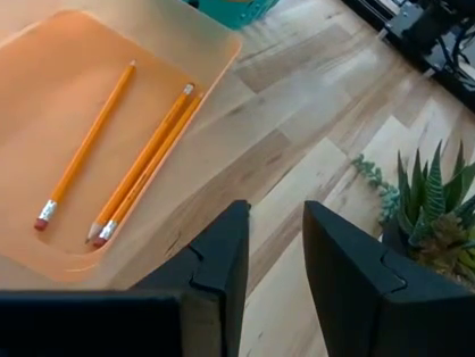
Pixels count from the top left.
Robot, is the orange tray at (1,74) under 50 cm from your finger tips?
yes

